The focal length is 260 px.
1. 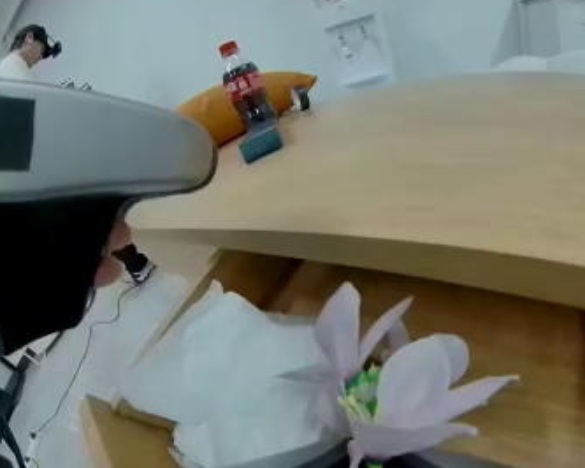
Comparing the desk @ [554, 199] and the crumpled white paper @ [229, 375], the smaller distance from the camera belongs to the desk.
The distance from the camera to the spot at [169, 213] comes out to 0.264 meters.
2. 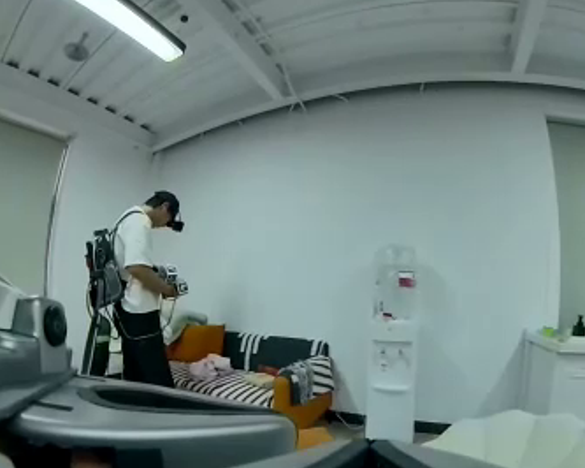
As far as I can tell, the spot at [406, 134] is 1.926 meters from the camera.
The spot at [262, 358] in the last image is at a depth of 1.977 meters.
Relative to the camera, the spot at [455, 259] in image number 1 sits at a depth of 0.064 meters.
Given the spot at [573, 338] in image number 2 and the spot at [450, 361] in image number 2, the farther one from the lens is the spot at [450, 361] in image number 2.
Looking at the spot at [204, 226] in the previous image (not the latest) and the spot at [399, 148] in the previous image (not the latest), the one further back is the spot at [204, 226] in the previous image (not the latest).
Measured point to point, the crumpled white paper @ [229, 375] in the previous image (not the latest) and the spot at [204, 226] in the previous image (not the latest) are 0.091 meters apart.
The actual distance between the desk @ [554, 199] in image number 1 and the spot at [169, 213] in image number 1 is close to 0.283 meters.
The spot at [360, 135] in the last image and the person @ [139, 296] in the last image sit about 1.870 meters from each other.
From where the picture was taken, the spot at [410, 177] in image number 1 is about 0.109 meters away.
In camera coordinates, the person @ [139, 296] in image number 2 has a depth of 1.421 meters.
